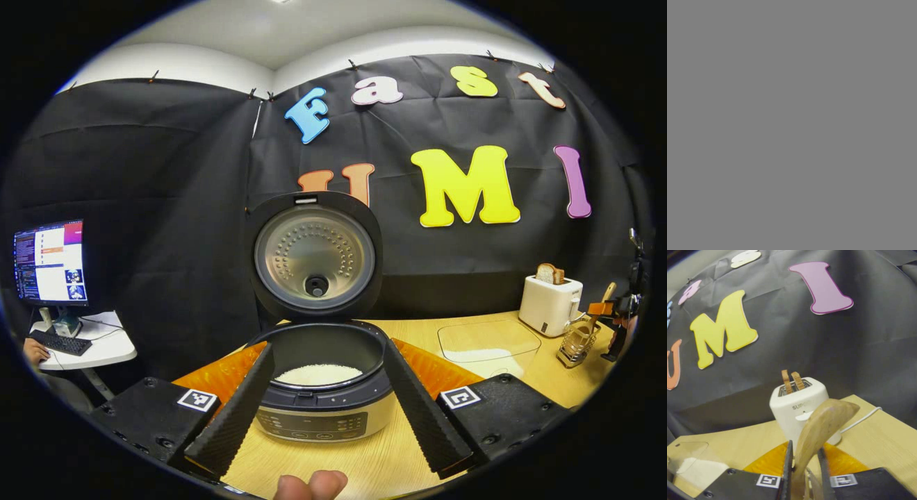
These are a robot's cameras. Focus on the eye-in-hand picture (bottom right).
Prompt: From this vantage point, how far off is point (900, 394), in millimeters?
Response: 428mm.

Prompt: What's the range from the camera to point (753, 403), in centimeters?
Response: 55.5cm.

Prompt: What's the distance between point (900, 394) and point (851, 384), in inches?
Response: 9.2in.

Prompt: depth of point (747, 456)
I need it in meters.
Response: 0.312m.

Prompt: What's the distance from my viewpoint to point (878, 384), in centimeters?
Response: 46.8cm.

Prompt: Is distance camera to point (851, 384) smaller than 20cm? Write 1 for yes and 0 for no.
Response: 0

